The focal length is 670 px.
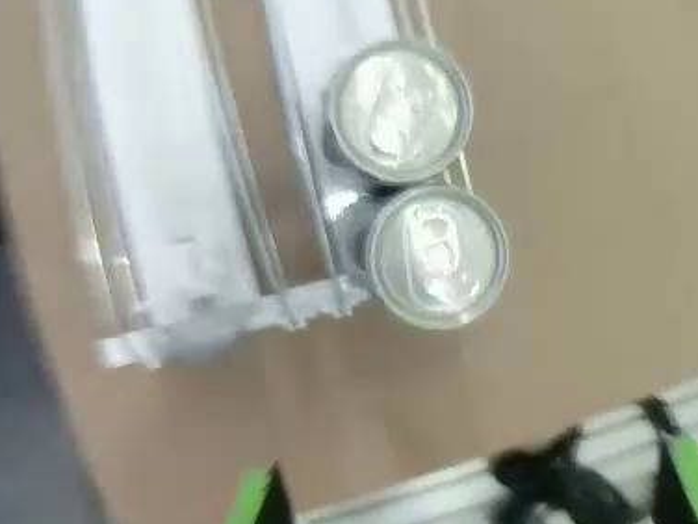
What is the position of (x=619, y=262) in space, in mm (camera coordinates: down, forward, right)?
(1, 413, 174)

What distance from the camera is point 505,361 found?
0.414 meters

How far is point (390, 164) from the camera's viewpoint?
250mm

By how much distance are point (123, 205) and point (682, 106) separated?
1.193 ft

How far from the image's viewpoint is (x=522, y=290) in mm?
411

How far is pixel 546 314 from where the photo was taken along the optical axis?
0.413 m

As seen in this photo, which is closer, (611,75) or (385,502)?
(611,75)

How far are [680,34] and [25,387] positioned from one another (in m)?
1.324

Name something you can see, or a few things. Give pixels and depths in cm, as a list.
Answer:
- dispenser (129,121): 37.9 cm

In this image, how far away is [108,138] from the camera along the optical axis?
379 millimetres

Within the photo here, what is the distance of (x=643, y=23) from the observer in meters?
0.400

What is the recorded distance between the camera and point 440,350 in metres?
0.411

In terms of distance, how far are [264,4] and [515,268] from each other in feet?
0.727

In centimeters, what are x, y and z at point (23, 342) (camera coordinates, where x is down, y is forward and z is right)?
(16.3, 127.7, -67.4)

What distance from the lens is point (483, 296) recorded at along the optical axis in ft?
0.839

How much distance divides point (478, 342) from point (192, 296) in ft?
0.578

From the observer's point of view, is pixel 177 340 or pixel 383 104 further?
pixel 177 340
